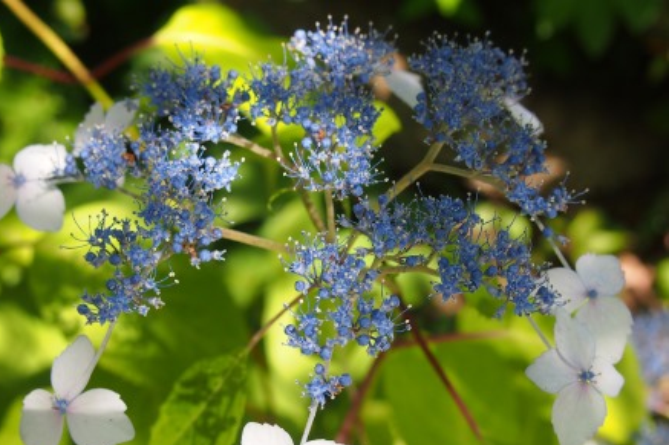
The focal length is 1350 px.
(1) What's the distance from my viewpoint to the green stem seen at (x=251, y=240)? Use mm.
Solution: The green stem seen at (x=251, y=240) sits about 287 mm away.
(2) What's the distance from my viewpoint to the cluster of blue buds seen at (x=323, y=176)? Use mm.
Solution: The cluster of blue buds seen at (x=323, y=176) sits about 274 mm away.
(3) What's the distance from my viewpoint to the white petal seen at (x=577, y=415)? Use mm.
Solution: The white petal seen at (x=577, y=415) sits about 278 mm away.
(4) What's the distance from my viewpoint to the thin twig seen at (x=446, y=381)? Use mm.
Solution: The thin twig seen at (x=446, y=381) sits about 317 mm away.
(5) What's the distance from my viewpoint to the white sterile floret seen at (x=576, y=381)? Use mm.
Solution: The white sterile floret seen at (x=576, y=381) sits about 279 mm away.
